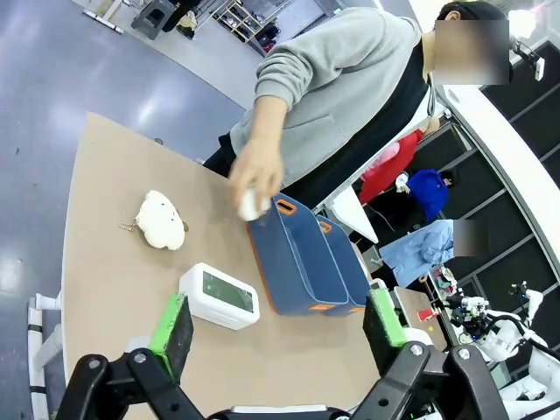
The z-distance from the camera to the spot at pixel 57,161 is 1.220 m.
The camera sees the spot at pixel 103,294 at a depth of 0.361 m.
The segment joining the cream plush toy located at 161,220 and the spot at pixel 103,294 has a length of 0.148 m.
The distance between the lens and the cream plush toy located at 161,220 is 0.465 m.
